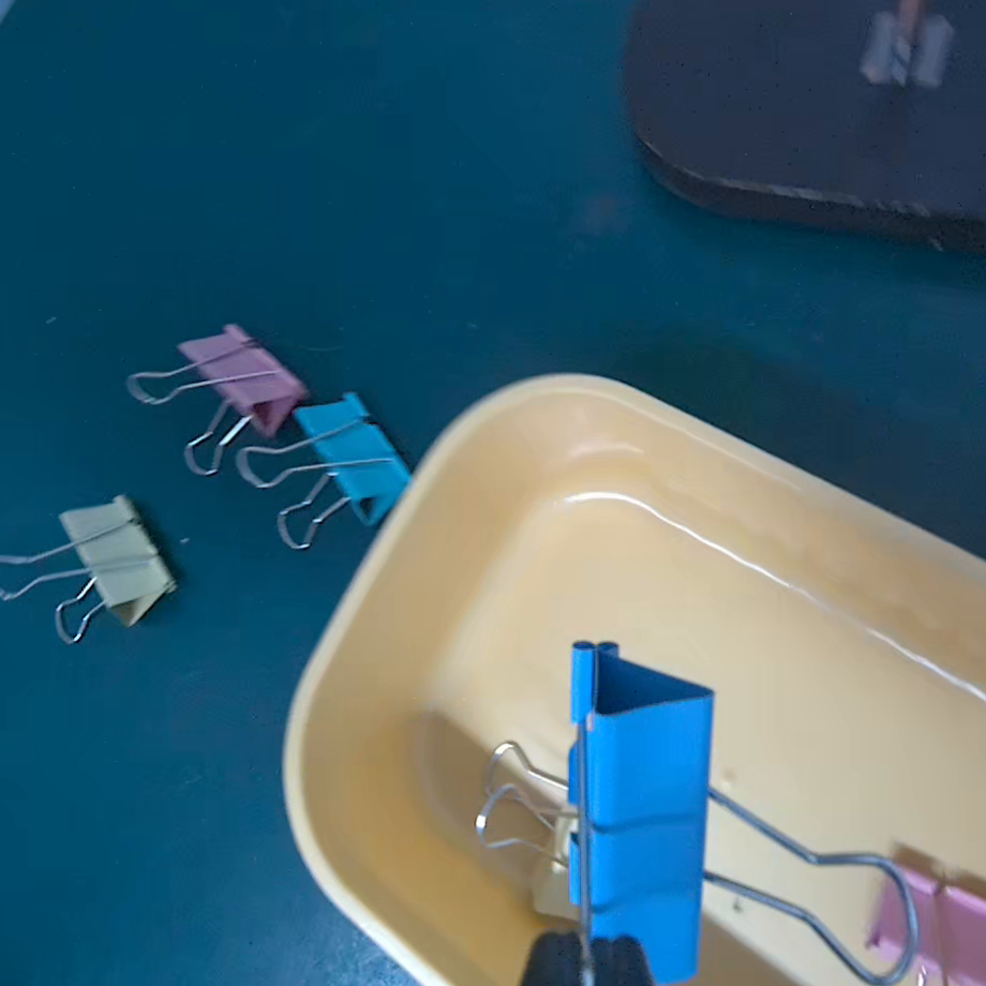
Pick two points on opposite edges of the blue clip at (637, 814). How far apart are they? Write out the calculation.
Physical span ≈ 2.4 cm
Opposite edges: (574, 812), (706, 817)
Span in pixels = √((706 − 574)² + (817 − 812)²) = 132 px
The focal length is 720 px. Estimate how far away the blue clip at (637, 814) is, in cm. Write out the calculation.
Distance from the camera = focal length × physical span / span in pixels = 720 × 2.4 / 132 = 13.1 cm
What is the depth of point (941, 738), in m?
0.238
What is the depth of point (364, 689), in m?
0.241
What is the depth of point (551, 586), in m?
0.280
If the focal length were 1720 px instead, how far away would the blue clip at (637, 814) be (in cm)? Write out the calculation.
Distance from the camera = focal length × physical span / span in pixels = 1720 × 2.4 / 132 = 31.3 cm
